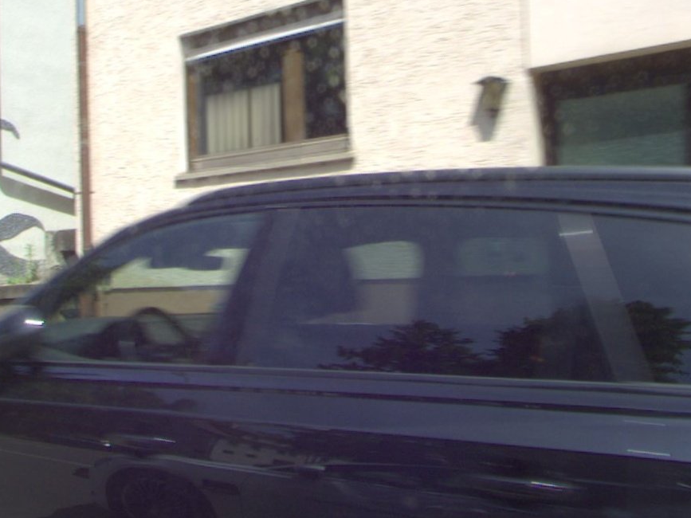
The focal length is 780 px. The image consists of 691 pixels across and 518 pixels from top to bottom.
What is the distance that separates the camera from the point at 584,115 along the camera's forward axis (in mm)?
5991

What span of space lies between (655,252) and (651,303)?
19 cm

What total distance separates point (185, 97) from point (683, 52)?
451 cm

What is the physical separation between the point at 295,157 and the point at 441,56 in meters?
1.61

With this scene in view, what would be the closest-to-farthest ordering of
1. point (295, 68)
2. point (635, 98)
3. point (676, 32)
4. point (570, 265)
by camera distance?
1. point (570, 265)
2. point (676, 32)
3. point (635, 98)
4. point (295, 68)

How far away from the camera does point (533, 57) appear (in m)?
5.80

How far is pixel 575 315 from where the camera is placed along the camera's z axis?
176 cm

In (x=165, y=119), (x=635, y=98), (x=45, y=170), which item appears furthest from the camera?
(x=45, y=170)

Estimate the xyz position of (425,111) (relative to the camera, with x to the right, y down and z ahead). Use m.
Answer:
(0.62, -1.13, 6.28)

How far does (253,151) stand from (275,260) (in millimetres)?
5258

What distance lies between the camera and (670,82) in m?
5.53

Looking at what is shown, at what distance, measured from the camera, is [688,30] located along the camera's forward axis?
5.29m

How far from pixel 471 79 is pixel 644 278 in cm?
439

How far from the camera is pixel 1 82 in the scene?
11397mm

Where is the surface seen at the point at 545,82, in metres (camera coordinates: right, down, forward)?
(1.47, -1.27, 5.98)

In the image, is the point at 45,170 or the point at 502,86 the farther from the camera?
the point at 45,170

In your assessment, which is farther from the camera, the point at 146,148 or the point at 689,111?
the point at 146,148

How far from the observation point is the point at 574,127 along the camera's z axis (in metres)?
6.39

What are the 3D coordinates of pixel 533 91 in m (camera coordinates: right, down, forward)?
(1.37, -1.19, 5.90)

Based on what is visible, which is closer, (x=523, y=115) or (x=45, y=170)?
(x=523, y=115)

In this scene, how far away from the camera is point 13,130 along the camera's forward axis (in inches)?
452

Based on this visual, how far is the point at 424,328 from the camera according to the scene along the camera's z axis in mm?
3456

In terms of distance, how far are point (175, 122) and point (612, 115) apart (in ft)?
13.5
